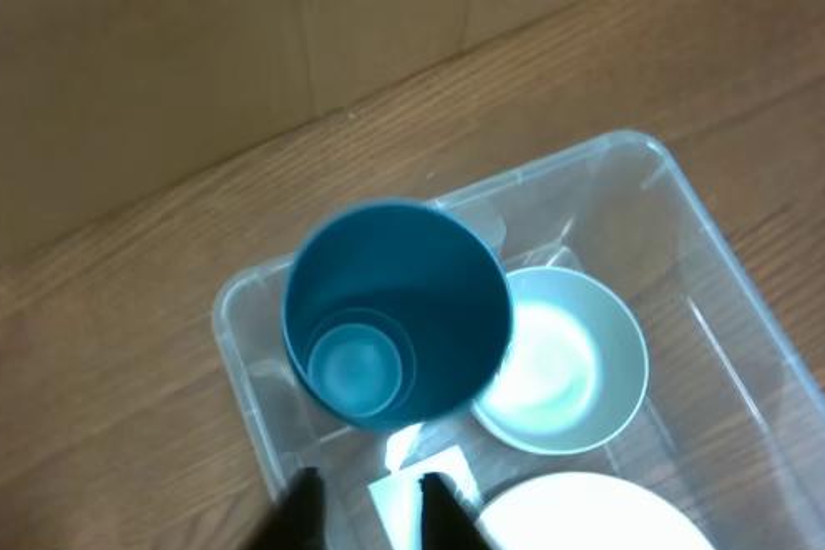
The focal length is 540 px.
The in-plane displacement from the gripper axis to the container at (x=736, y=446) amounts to 230 mm to the right and 160 mm down.
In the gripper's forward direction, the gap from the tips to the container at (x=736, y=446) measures 195 mm.
